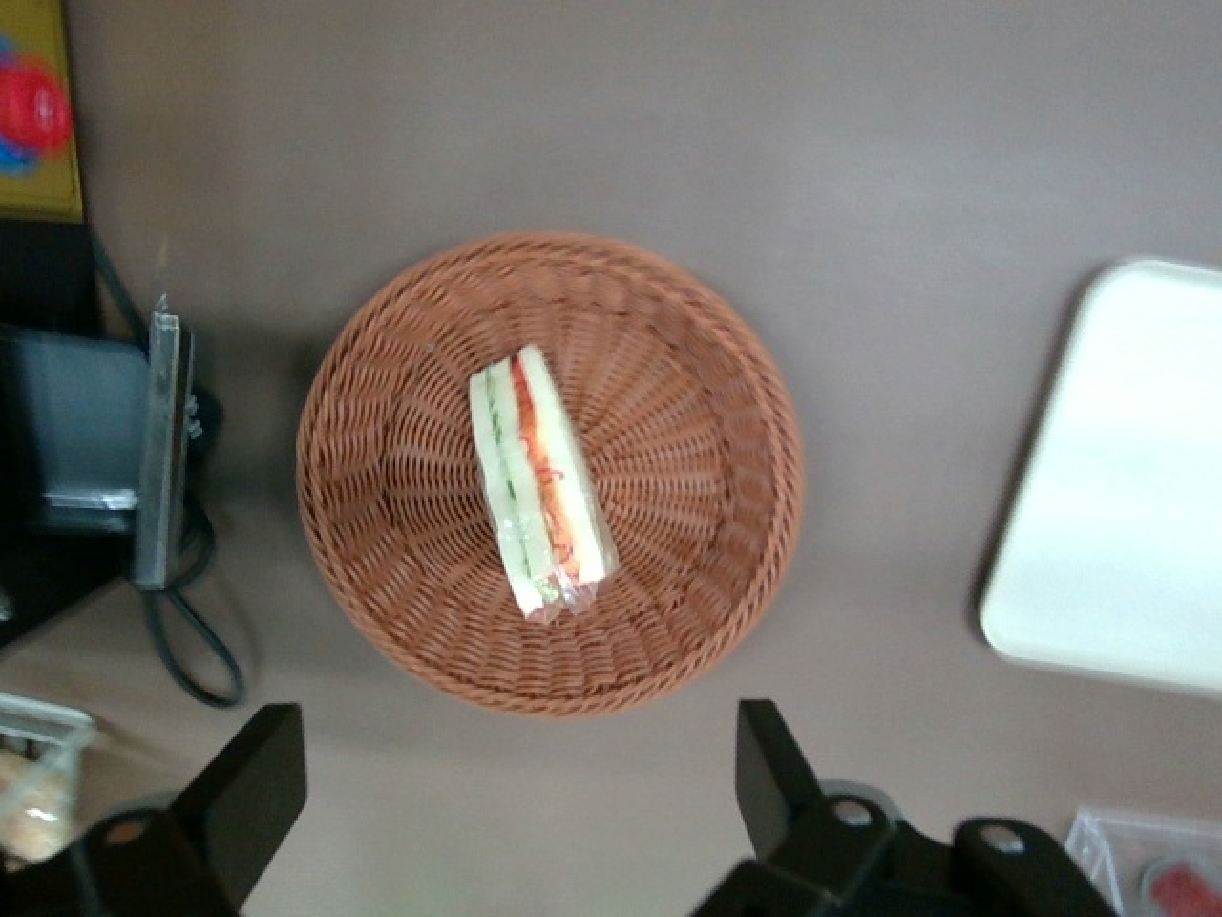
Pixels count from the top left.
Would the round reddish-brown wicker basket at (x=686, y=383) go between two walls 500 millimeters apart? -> yes
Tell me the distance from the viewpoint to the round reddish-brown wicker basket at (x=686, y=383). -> 457 millimeters, roughly.
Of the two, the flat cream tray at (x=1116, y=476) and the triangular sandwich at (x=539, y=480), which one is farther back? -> The flat cream tray is more distant.
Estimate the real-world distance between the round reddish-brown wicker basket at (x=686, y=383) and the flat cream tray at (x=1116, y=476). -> About 288 millimeters apart.
